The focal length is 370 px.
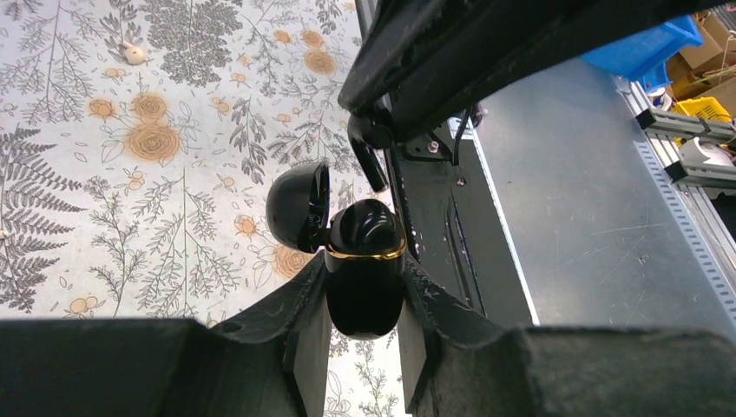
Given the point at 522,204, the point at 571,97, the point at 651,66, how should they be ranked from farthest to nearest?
the point at 651,66 > the point at 571,97 > the point at 522,204

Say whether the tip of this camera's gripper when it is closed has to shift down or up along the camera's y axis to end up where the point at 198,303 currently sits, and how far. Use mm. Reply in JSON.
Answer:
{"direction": "down", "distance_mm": 54}

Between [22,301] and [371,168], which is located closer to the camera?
[371,168]

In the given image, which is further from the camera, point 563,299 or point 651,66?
point 651,66

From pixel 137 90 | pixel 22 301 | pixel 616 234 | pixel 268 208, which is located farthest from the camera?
pixel 616 234

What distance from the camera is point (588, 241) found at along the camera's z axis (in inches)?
18.91

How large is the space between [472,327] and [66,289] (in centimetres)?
31.3

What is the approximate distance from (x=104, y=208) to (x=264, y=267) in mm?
137

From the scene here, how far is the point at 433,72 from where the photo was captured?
0.109 meters

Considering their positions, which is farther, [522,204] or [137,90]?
[522,204]

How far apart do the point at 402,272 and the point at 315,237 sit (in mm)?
26

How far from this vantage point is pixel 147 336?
0.033m

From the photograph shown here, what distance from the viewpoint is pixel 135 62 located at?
371 mm

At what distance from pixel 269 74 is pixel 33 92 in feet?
0.704

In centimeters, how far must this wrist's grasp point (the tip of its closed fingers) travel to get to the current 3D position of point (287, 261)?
20.2

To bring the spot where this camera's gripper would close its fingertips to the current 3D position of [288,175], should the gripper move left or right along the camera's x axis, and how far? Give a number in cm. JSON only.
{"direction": "left", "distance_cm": 2.0}

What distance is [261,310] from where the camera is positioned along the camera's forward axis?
0.086m

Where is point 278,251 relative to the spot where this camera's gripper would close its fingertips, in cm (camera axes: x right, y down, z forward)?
(-8.1, 1.7, 18.8)

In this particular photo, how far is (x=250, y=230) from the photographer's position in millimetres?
338

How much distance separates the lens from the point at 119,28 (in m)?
0.386

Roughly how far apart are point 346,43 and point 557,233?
0.368 m

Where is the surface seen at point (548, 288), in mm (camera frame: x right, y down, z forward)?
(203, 87, 422)

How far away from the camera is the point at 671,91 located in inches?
103.44

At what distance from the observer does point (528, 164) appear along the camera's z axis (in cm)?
50.8

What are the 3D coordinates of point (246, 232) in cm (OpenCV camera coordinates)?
(-11.1, 1.8, 33.6)

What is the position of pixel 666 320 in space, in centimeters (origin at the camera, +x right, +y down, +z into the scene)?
(37.4, 13.6, 46.5)

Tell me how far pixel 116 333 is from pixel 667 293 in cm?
62.6
